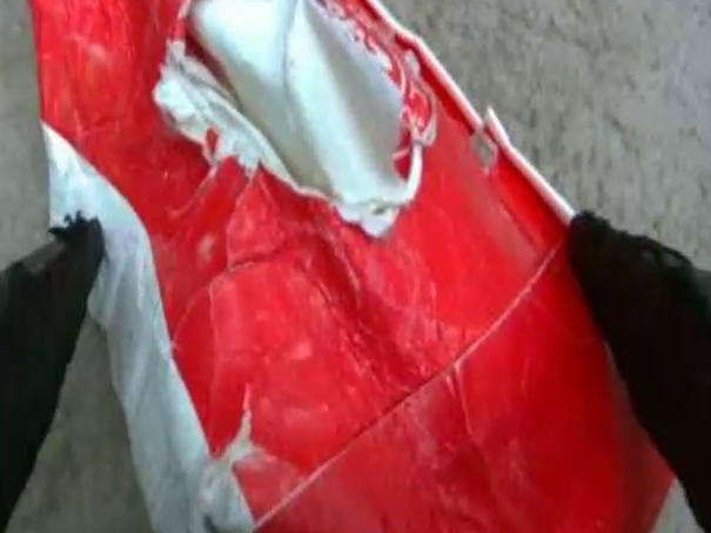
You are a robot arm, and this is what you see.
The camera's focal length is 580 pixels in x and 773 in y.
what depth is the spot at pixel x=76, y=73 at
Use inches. 4.7 inches
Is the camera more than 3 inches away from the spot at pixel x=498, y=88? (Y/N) Y
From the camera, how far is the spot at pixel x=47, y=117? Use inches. 4.6 inches
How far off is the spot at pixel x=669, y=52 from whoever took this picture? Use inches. 6.4 inches
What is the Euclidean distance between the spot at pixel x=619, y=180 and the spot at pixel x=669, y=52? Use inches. 1.4 inches
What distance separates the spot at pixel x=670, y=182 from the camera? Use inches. 5.9 inches
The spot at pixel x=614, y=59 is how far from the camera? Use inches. 6.1 inches
